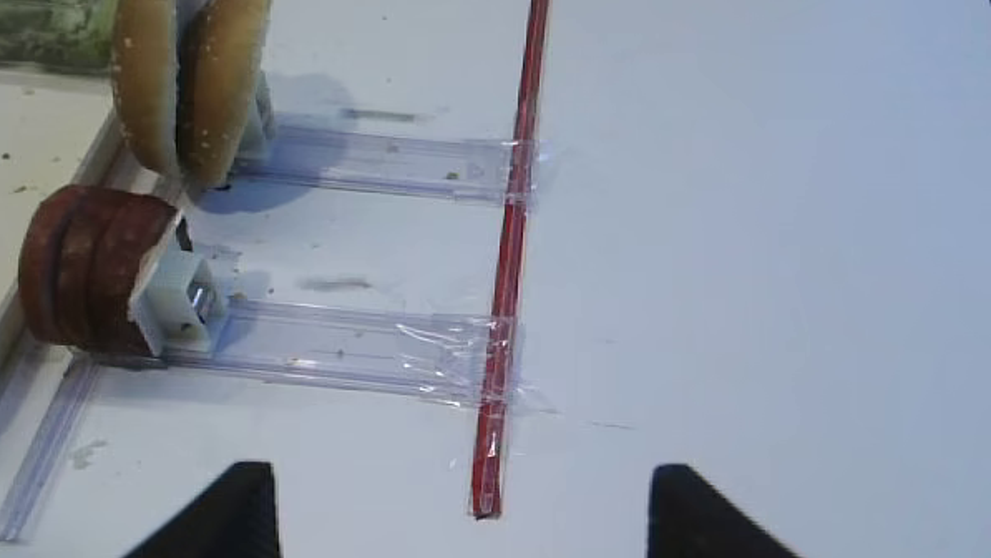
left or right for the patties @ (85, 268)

left

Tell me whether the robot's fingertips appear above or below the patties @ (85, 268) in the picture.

below

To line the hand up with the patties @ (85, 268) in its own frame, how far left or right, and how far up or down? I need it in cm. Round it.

left: 13 cm; down: 2 cm

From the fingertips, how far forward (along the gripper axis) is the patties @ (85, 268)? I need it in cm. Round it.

18 cm

